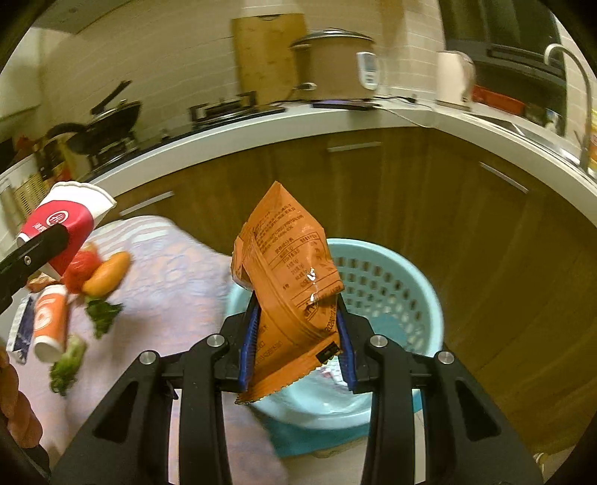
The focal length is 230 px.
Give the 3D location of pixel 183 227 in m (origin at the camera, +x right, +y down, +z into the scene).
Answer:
(-0.268, -0.037, 0.492)

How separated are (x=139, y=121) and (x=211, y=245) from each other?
0.733 meters

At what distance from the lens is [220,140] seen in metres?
0.400

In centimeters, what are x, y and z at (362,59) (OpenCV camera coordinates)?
(18.3, -51.7, 47.8)

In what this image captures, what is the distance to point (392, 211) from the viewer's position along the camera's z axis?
26.37 inches

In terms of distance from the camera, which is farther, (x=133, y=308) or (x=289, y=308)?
(x=133, y=308)

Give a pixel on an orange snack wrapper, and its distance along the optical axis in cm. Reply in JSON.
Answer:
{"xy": [289, 287], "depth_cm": 9.0}

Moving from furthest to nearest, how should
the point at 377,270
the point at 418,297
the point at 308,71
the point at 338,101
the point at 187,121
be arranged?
the point at 187,121, the point at 308,71, the point at 338,101, the point at 377,270, the point at 418,297

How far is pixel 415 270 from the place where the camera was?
0.282 m

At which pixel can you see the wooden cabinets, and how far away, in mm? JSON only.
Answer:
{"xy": [448, 209], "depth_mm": 558}

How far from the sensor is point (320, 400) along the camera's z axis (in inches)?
13.85

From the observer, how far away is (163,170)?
15.46 inches

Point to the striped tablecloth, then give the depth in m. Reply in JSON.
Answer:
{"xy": [168, 261], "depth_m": 0.280}

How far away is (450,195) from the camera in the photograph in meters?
0.533

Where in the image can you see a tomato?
[80,271]

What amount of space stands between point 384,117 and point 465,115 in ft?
0.850

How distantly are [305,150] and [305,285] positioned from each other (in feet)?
1.469

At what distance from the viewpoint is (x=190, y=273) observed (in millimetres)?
263

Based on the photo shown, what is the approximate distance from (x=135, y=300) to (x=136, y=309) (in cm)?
1.4

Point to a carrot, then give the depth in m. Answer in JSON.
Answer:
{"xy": [106, 272], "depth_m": 0.229}

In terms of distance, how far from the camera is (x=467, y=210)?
48.3cm

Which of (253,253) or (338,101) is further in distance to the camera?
(338,101)

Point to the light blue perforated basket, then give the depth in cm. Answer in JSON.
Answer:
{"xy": [392, 284], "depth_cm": 32.1}
